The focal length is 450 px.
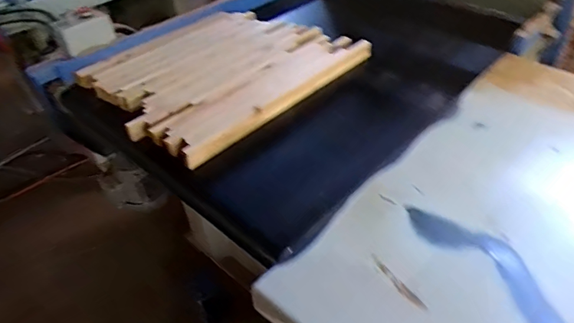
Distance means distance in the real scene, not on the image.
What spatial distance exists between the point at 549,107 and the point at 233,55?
0.77 meters

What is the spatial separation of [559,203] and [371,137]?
402mm

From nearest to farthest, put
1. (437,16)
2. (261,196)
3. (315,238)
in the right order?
(315,238) < (261,196) < (437,16)

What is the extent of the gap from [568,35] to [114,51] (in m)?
1.25

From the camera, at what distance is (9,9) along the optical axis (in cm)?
161.0

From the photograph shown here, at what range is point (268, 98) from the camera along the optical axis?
3.374 ft

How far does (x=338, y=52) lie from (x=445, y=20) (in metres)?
1.00

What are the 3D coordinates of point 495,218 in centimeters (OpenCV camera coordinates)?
(36.0, 9.8, 75.5)

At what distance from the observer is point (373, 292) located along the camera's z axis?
25.48 inches

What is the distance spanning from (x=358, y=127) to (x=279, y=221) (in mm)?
338

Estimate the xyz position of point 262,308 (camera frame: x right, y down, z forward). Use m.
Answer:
(-0.034, 0.216, 0.676)

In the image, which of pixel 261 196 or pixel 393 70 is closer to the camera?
pixel 261 196

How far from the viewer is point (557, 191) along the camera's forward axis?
78.1 centimetres

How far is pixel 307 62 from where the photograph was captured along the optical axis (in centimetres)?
113.5

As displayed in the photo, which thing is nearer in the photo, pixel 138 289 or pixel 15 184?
pixel 138 289

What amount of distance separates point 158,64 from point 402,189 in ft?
2.25

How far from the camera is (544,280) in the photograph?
64.9cm

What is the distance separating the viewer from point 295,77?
1.08 meters

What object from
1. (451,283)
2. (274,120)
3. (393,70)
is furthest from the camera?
(393,70)

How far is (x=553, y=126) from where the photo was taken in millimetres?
882

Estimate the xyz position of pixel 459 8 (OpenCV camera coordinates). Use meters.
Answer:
(0.740, -0.656, 1.851)

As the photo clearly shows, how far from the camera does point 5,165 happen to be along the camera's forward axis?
2318 millimetres

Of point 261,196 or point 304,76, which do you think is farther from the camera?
point 304,76
